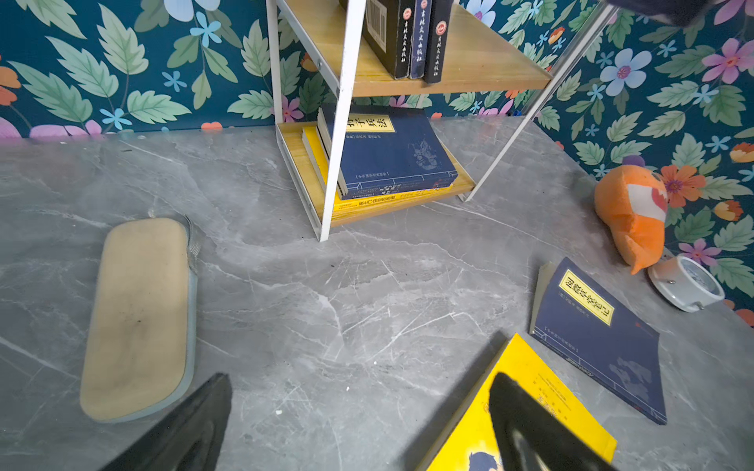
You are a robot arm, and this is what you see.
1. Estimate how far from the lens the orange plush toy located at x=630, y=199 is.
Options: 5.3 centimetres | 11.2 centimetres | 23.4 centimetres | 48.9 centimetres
48.9 centimetres
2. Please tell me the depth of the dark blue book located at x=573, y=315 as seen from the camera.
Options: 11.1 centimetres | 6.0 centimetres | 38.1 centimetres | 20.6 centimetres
38.1 centimetres
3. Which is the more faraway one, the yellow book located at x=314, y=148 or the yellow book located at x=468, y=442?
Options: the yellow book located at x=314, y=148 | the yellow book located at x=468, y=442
the yellow book located at x=314, y=148
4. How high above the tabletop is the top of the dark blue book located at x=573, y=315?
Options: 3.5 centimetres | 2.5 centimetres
3.5 centimetres
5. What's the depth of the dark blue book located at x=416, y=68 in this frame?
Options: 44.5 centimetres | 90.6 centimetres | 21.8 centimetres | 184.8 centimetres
21.8 centimetres
